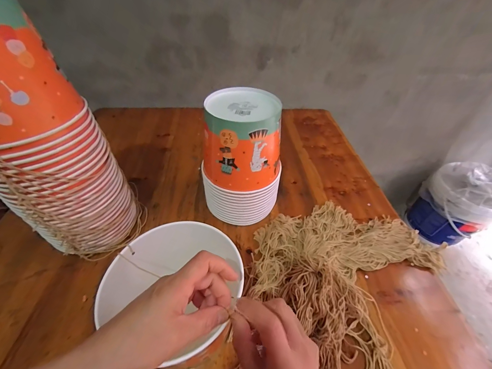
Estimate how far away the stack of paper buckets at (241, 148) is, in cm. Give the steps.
Edge pixels: (241, 87), (241, 225)
Real size: about 27.2 cm
Size in the image = 225 - 87 = 138 px
Focal length: about 230 px
Depth = focal length * real size / size in the image = 230 * 27.2 / 138 = 45.3 cm
